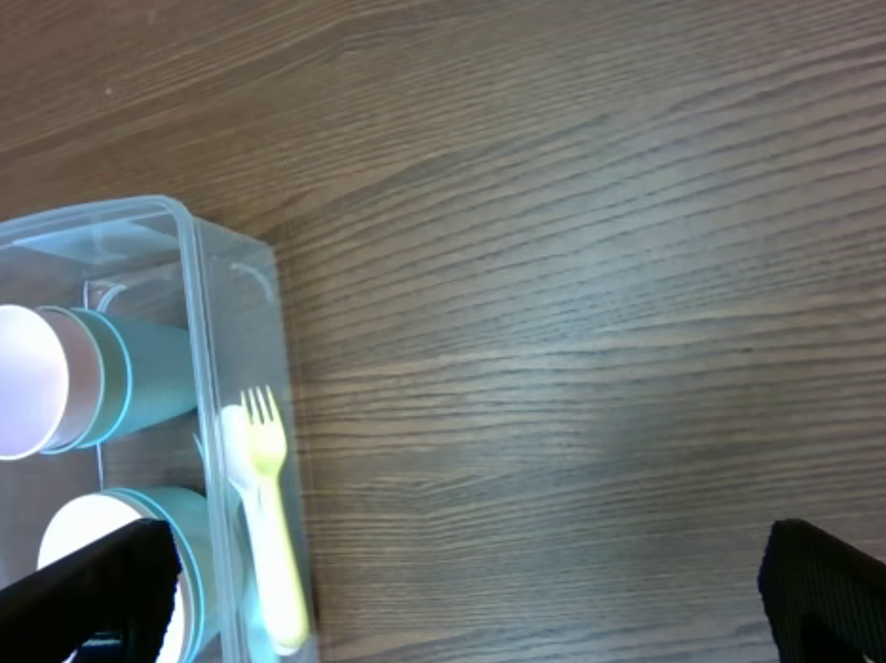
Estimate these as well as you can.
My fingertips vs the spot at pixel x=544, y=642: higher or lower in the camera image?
higher
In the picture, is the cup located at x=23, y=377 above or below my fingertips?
above
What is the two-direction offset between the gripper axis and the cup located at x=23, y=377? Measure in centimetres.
left 21.3 cm, down 7.3 cm
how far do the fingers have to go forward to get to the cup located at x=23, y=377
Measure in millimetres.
roughly 187 mm
